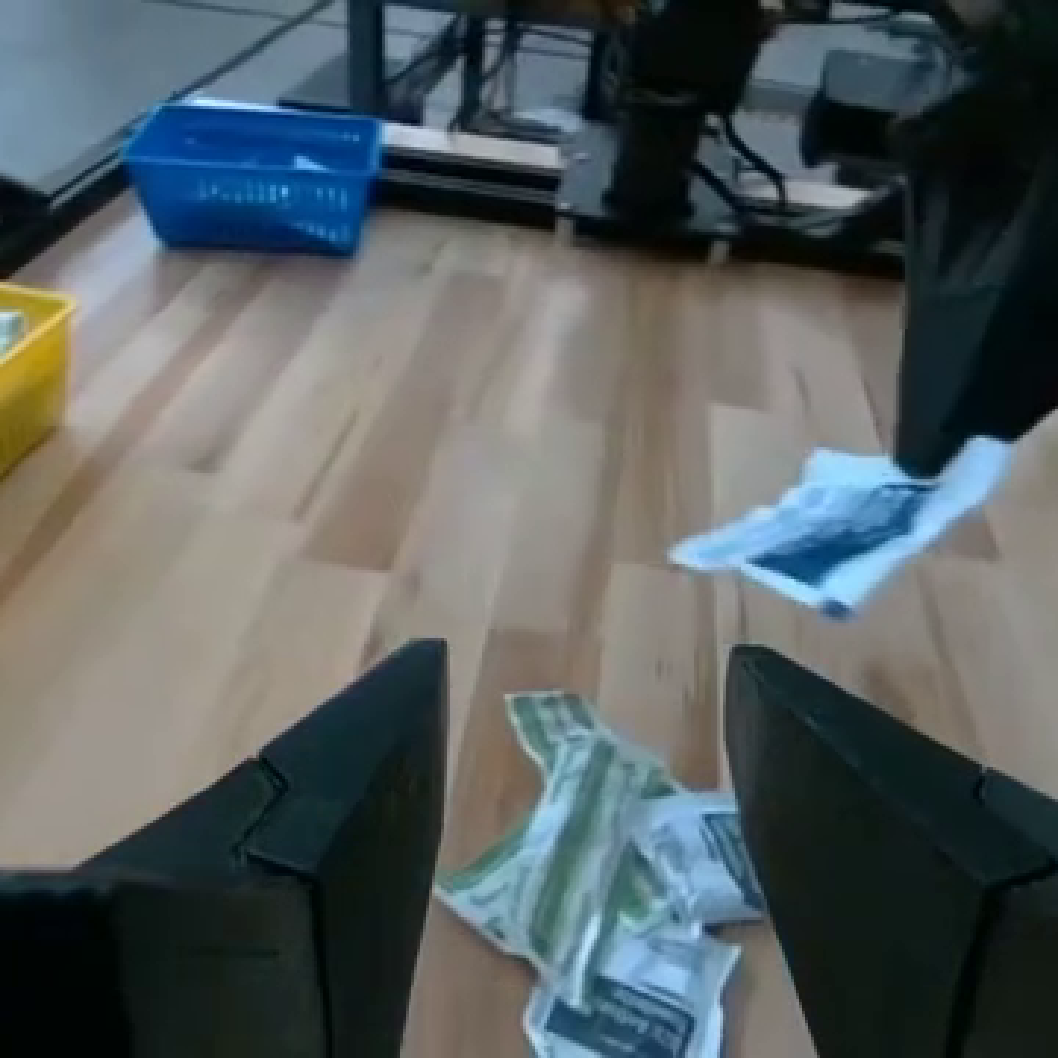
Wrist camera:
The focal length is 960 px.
Measuring x from the photo's centre, increasing to the left, is the blue bin seen at column 254, row 177's horizontal error positive or negative?
positive
Poking the blue bin seen at column 254, row 177 so it moves toward the image's vertical centre line: left or right side?
left
